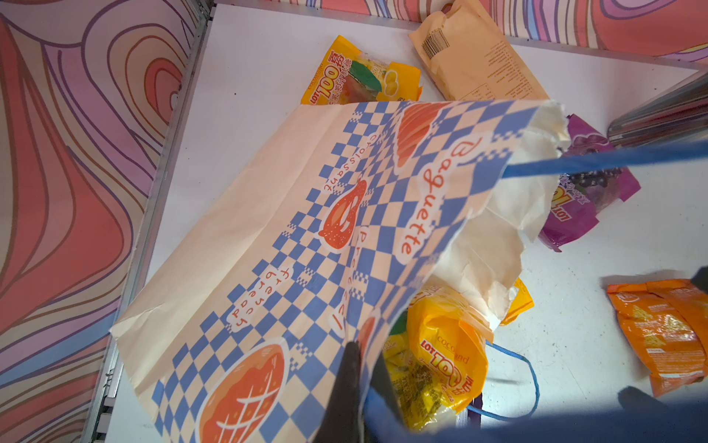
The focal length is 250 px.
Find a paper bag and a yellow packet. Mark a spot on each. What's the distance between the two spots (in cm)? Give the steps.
Paper bag: pixel (296, 272), depth ≈ 17.7 cm
Yellow packet: pixel (352, 79), depth ≈ 36.2 cm
Gap in the image plane ≈ 22.9 cm
Depth gap = 36.2 - 17.7 = 18.5 cm
Straight-line distance = sqrt(gap in the image plane^2 + depth gap^2) = sqrt(22.9^2 + 18.5^2) = 29.4 cm
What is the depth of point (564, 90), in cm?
44.5
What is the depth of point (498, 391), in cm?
34.2
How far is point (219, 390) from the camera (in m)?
0.158
